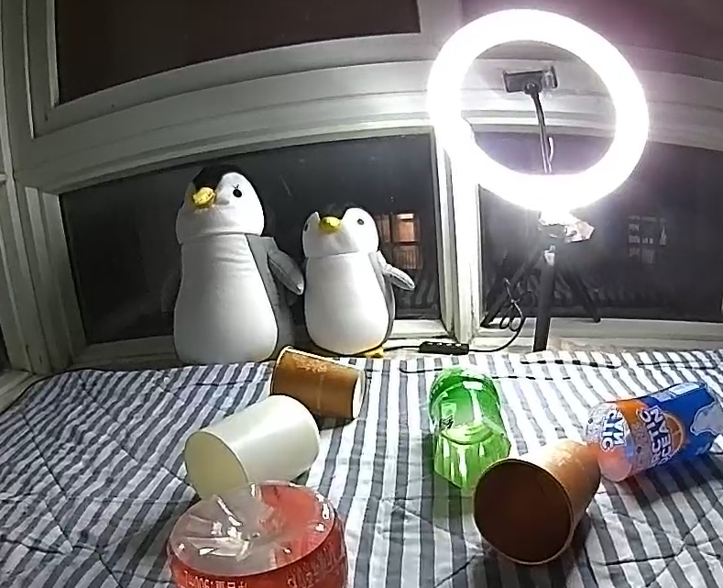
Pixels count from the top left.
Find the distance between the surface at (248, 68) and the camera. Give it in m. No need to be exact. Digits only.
0.78
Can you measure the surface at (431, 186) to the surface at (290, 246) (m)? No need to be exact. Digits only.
0.23
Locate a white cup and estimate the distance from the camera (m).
(256, 447), 0.41 m
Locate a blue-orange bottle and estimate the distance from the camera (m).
(657, 431), 0.40 m
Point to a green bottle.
(469, 427)
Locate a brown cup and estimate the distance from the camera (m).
(533, 497), 0.35 m
